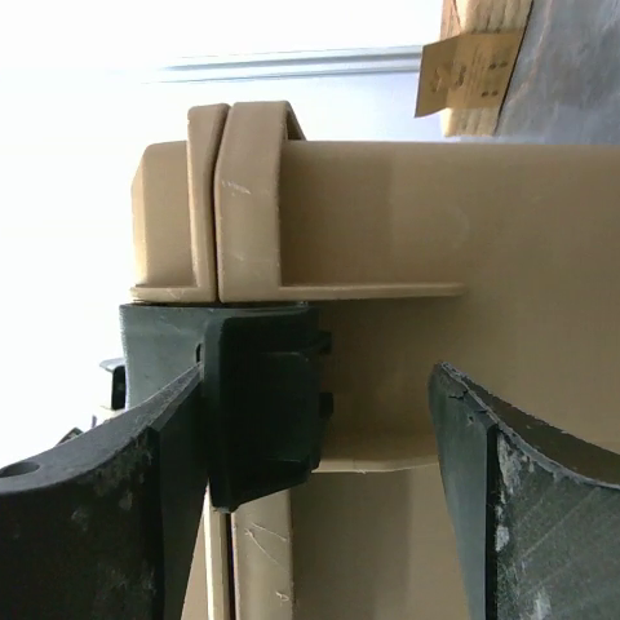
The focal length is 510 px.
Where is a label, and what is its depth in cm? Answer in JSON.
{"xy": [465, 74], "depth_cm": 42.2}
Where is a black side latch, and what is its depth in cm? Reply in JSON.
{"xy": [268, 406], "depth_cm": 13.3}
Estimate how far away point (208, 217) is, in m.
0.157
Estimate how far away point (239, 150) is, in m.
0.159
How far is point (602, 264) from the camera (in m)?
0.176
